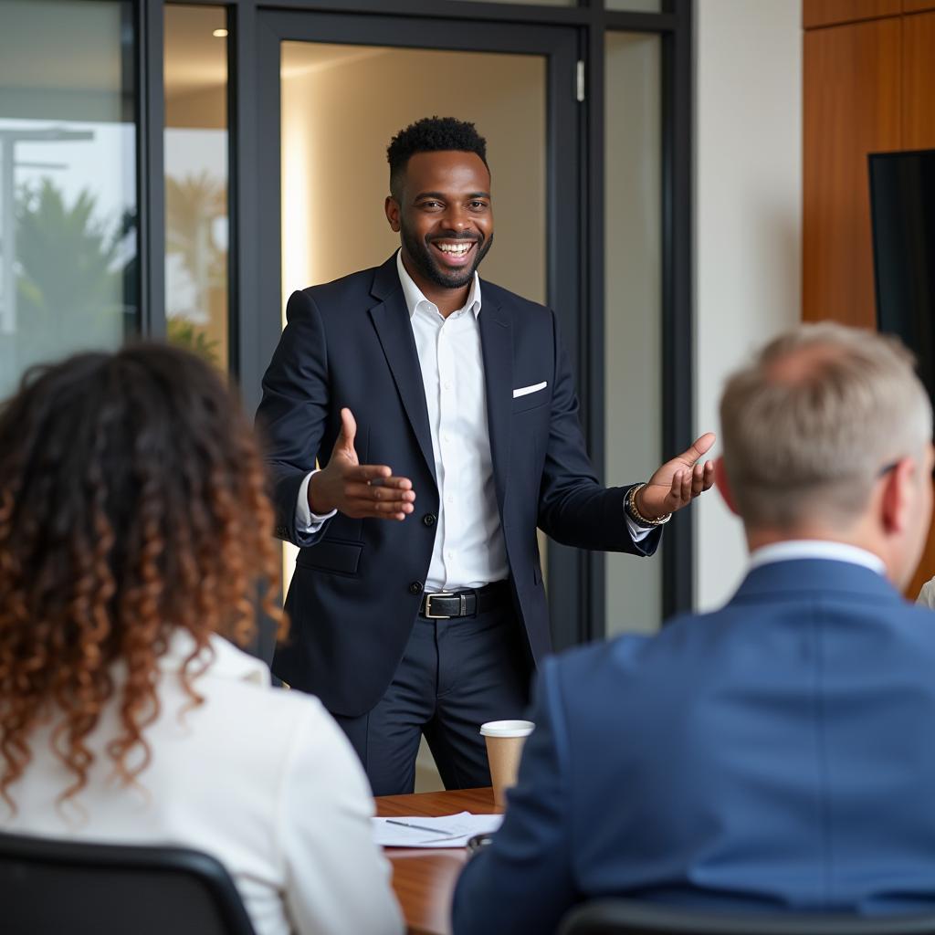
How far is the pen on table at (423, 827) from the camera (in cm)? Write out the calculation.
Opposite edges: (386, 819), (452, 833)
Actual size ≈ 8.4 cm
Size in pixels = sqrt((452 - 386)^2 + (833 - 819)^2) = 67 px
Focal length ≈ 3260 px
Distance = focal length * actual size / size in pixels = 3260 * 8.4 / 67 = 408.7 cm
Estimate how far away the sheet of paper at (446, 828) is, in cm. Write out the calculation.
Opposite edges: (374, 830), (501, 823)
Actual size ≈ 15.7 cm
Size in pixels = sqrt((501 - 374)^2 + (830 - 823)^2) = 127 px
Distance = focal length * actual size / size in pixels = 3260 * 15.7 / 127 = 403.0 cm
